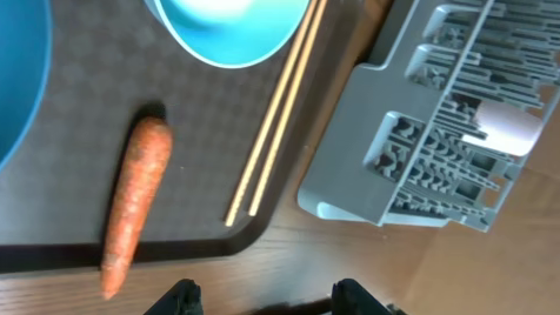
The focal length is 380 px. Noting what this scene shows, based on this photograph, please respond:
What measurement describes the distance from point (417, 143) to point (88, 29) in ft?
0.948

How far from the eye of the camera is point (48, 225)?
24.5cm

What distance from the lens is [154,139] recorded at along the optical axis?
24.7 cm

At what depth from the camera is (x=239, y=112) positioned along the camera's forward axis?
1.061ft

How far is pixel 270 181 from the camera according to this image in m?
0.385

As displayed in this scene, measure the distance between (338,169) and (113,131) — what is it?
0.772 feet

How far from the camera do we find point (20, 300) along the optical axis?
0.254m

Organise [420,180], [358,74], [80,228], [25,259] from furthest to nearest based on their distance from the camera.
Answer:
[420,180]
[358,74]
[80,228]
[25,259]

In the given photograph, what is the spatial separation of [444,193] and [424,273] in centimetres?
25.4

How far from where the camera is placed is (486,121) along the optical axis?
21.38 inches

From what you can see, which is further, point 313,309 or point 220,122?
point 313,309

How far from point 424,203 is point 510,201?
0.838 ft

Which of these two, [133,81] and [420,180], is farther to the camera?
[420,180]

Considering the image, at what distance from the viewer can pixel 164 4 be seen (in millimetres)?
238

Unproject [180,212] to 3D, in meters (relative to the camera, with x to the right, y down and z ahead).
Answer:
(-0.085, 0.047, 0.322)

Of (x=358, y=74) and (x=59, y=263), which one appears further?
(x=358, y=74)

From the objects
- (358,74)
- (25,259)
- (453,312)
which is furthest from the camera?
(453,312)

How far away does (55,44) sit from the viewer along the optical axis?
20.7cm

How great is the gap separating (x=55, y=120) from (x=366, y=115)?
11.22 inches

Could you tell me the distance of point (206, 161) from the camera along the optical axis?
12.58 inches

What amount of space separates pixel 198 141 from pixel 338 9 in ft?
0.590

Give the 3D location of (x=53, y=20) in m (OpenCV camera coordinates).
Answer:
(-0.123, -0.075, 0.202)

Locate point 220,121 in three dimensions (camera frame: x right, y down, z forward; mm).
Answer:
(-49, -29, 314)
